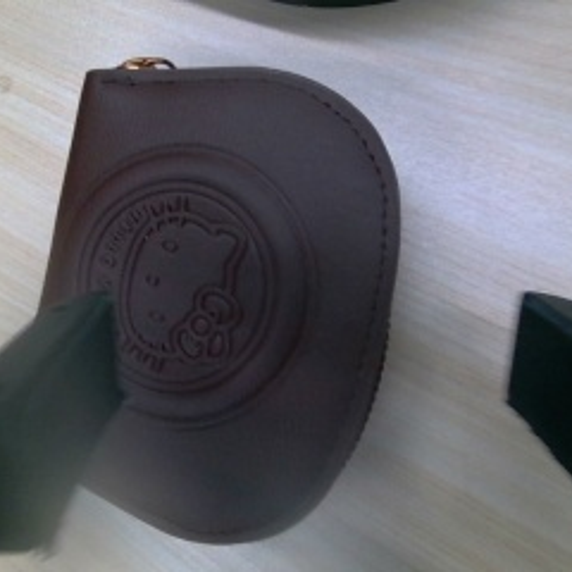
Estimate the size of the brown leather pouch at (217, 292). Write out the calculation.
Physical size: about 10.6 cm
Edge pixels: (183, 535), (249, 71)
Apparent size = sqrt((249 - 183)^2 + (535 - 71)^2) = 469 px
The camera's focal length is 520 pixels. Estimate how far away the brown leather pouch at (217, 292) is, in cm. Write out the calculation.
Distance = focal length * physical size / apparent size = 520 * 10.6 / 469 = 11.8 cm
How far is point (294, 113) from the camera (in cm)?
11.2
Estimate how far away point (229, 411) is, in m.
0.115
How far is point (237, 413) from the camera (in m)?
0.115
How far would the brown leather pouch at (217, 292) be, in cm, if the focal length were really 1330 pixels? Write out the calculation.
Distance = focal length * physical size / apparent size = 1330 * 10.6 / 469 = 30.1 cm
